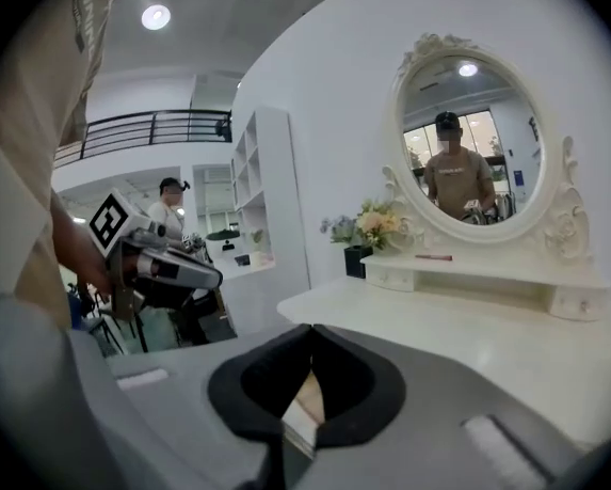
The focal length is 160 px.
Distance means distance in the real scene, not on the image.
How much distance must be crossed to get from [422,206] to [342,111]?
0.596 m

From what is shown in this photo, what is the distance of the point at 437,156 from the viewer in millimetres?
392

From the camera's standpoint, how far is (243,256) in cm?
147.6

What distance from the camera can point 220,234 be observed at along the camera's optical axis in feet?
7.059

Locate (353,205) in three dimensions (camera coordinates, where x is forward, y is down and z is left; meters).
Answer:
(0.717, -0.184, -0.223)

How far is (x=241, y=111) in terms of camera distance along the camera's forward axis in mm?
2160

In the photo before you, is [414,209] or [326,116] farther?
[326,116]

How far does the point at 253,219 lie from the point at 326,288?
128.4 centimetres

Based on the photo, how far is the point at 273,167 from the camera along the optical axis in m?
1.022

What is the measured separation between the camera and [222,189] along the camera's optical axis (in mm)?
3530

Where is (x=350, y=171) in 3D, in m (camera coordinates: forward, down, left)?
(0.691, -0.343, -0.206)

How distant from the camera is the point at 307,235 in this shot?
1121mm

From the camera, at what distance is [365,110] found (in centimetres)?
54.0

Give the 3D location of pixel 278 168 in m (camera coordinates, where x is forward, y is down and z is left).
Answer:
(1.043, -0.529, 0.187)

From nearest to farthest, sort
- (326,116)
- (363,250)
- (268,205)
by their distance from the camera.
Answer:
(363,250) < (326,116) < (268,205)

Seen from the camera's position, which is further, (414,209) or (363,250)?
(363,250)

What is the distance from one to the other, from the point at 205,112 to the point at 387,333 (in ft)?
14.808

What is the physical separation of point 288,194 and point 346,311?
34.87 inches

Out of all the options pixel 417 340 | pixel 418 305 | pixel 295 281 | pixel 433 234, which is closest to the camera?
pixel 417 340

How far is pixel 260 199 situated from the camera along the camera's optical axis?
1.267 meters

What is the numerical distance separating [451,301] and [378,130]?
648 mm

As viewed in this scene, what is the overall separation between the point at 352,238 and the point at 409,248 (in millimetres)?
257

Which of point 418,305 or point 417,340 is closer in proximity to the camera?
point 417,340
